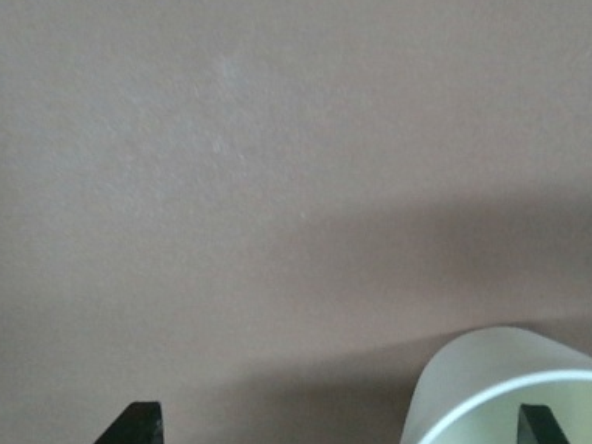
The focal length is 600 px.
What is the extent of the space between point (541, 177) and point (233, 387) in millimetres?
125

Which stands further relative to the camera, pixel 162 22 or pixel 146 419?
pixel 162 22

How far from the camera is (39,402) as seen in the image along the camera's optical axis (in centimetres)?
22.1

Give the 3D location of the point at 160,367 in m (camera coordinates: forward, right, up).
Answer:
(0.214, -0.045, -0.049)

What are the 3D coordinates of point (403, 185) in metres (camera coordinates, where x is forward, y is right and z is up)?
(0.198, 0.036, 0.012)

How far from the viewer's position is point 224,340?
0.210m

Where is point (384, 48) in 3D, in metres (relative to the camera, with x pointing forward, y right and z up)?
(0.197, 0.029, 0.058)

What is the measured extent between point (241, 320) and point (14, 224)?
8.4 centimetres

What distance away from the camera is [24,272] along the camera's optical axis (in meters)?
0.219

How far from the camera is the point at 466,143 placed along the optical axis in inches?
7.64

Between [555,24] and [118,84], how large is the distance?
0.483 feet

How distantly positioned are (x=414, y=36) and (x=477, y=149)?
0.142 ft

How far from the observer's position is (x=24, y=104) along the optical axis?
217 mm

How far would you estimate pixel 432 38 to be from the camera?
194mm

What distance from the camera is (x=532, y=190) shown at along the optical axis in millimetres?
191

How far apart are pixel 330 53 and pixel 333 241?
6.3 centimetres

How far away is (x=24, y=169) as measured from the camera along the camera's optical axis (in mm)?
218

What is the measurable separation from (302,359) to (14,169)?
117 millimetres

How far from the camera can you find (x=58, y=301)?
0.715 feet

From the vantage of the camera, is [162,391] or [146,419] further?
[162,391]

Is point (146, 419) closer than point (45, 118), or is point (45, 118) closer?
point (146, 419)
